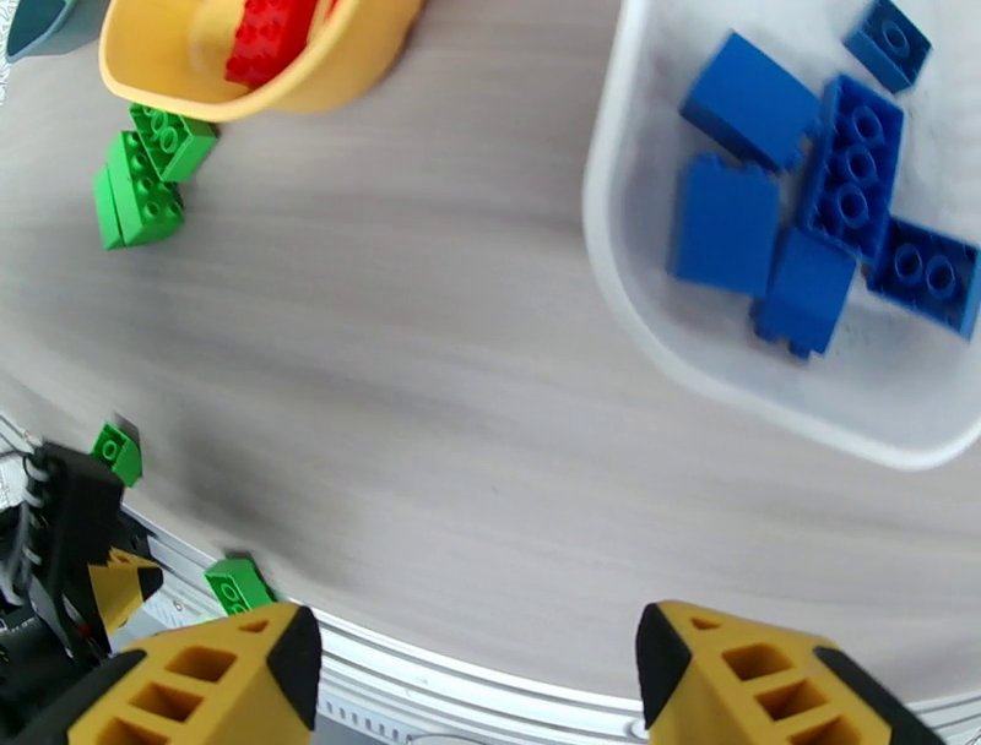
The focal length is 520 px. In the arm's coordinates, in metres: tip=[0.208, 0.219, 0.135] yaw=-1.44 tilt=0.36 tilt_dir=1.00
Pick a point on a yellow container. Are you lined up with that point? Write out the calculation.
Yellow container: pixel (164, 50)
Going straight down, the gripper lands at: (579, 426)
Error right in the picture: about -0.201 m
Error up in the picture: about 0.192 m
Picture right, in the arm's axes = (cos(yaw), sin(yaw)) = (cos(-1.44), sin(-1.44)) = (0.130, -0.991)
Picture up, in the arm's axes = (-sin(yaw), cos(yaw)) = (0.991, 0.130)
Move = error right * picture right + error up * picture up = -0.201 * (0.130, -0.991) + 0.192 * (0.991, 0.130) = (0.164, 0.224) m
Target = tip + move = (0.208, 0.219) + (0.164, 0.224) = (0.372, 0.443) m
Length of the move = sqrt(0.164^2 + 0.224^2) = 0.278 m
Lined up (within 0.02 m)? 0.278 >= 0.02, so no
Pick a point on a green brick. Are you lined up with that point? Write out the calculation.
Green brick: pixel (178, 143)
Going straight down, the gripper lands at: (579, 426)
Error right in the picture: about -0.189 m
Error up in the picture: about 0.135 m
Picture right, in the arm's axes = (cos(yaw), sin(yaw)) = (cos(-1.44), sin(-1.44)) = (0.130, -0.991)
Picture up, in the arm's axes = (-sin(yaw), cos(yaw)) = (0.991, 0.130)
Move = error right * picture right + error up * picture up = -0.189 * (0.130, -0.991) + 0.135 * (0.991, 0.130) = (0.109, 0.205) m
Target = tip + move = (0.208, 0.219) + (0.109, 0.205) = (0.317, 0.424) m
Length of the move = sqrt(0.109^2 + 0.205^2) = 0.232 m
Lined up (within 0.02 m)? 0.232 >= 0.02, so no
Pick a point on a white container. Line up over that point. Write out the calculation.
White container: pixel (890, 397)
Going straight down, the gripper lands at: (579, 426)
Error right in the picture: about 0.120 m
Error up in the picture: about 0.028 m
Picture right, in the arm's axes = (cos(yaw), sin(yaw)) = (cos(-1.44), sin(-1.44)) = (0.130, -0.991)
Picture up, in the arm's axes = (-sin(yaw), cos(yaw)) = (0.991, 0.130)
Move = error right * picture right + error up * picture up = 0.120 * (0.130, -0.991) + 0.028 * (0.991, 0.130) = (0.043, -0.115) m
Target = tip + move = (0.208, 0.219) + (0.043, -0.115) = (0.251, 0.104) m
Length of the move = sqrt(0.043^2 + (-0.115)^2) = 0.123 m
Lined up already (within 0.02 m)? 0.123 >= 0.02, so no
